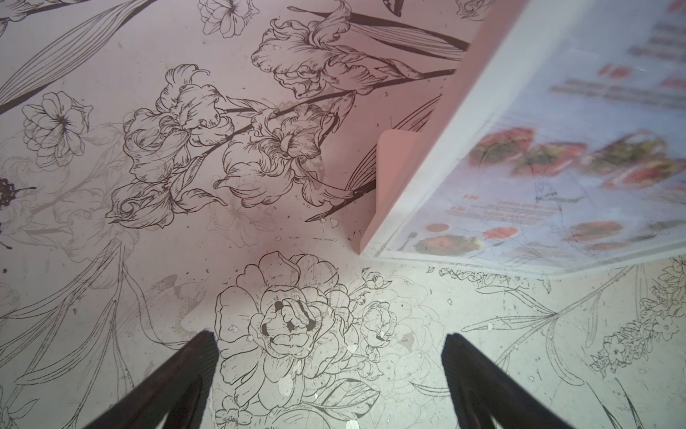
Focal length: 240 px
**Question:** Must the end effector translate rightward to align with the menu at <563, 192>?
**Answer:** Yes.

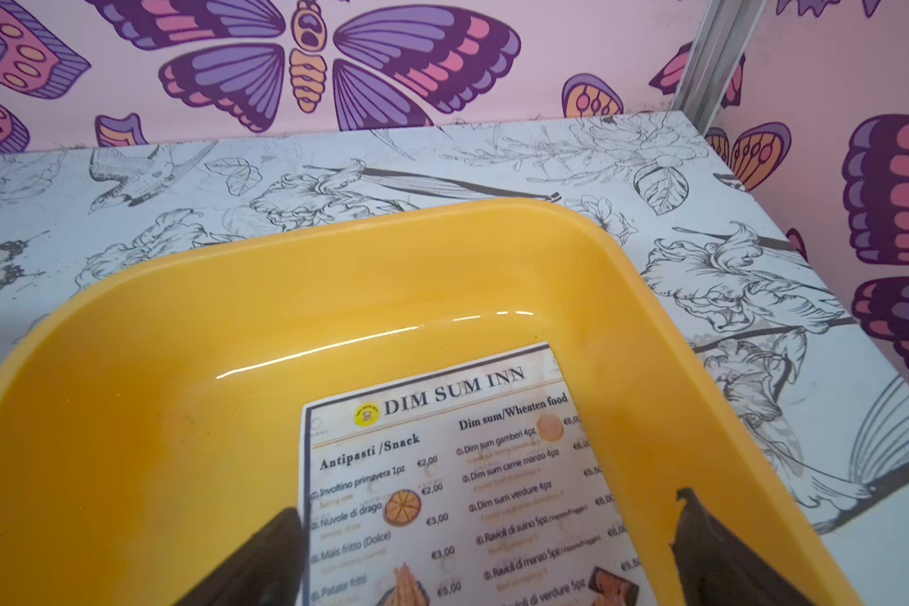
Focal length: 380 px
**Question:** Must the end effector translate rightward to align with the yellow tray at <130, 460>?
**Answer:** No.

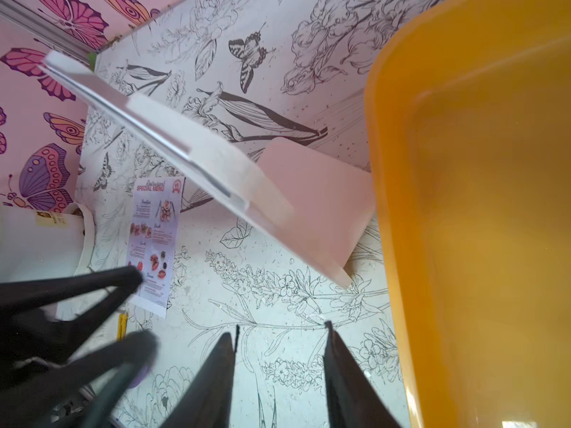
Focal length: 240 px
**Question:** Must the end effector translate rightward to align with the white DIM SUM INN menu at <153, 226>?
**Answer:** No.

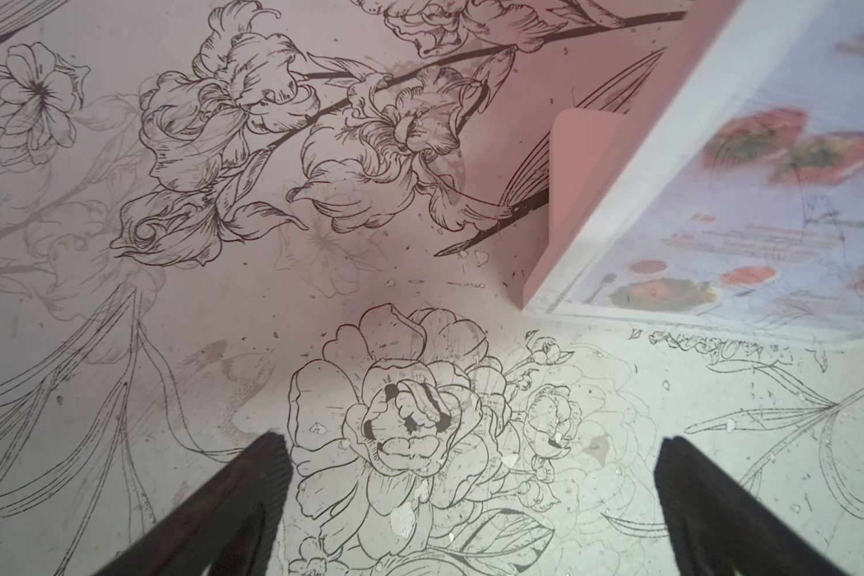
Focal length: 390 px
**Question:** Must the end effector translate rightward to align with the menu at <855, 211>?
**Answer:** Yes.

